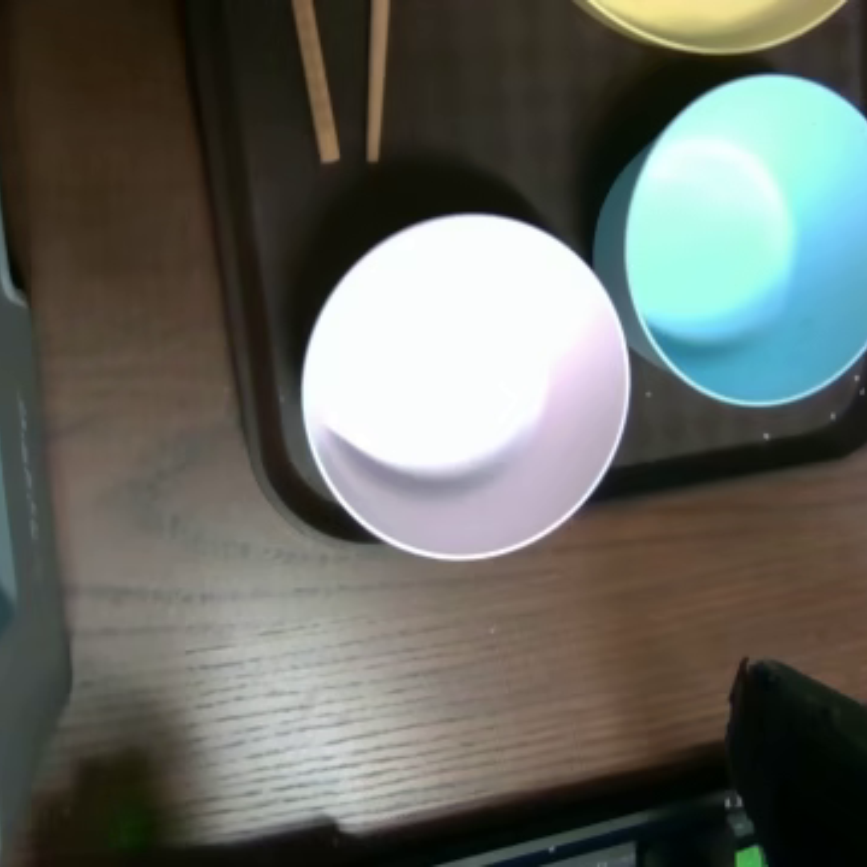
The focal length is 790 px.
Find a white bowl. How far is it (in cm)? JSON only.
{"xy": [466, 372], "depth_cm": 31.3}
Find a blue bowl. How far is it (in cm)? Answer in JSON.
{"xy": [750, 256], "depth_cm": 33.4}
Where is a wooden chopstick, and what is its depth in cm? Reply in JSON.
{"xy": [316, 44], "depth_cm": 28.8}
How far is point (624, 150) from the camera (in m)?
0.32
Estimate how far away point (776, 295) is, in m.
0.33
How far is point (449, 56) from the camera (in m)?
0.30
